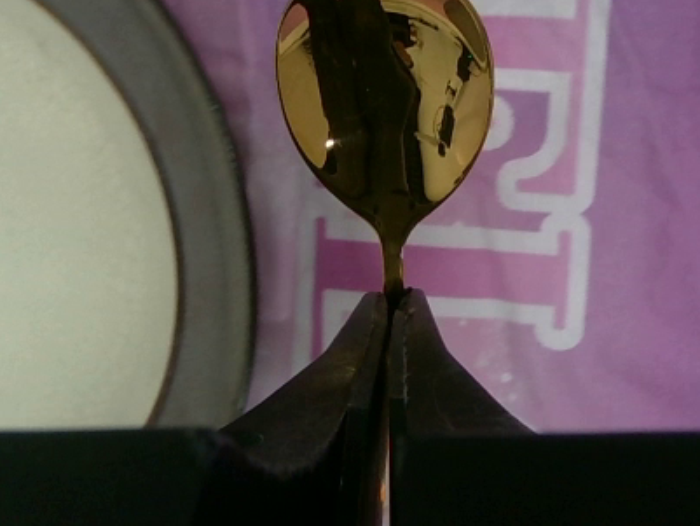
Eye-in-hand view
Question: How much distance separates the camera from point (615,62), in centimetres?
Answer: 16.1 centimetres

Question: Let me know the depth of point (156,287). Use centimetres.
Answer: 19.3 centimetres

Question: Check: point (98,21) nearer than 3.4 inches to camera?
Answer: No

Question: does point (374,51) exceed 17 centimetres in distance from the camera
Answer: No

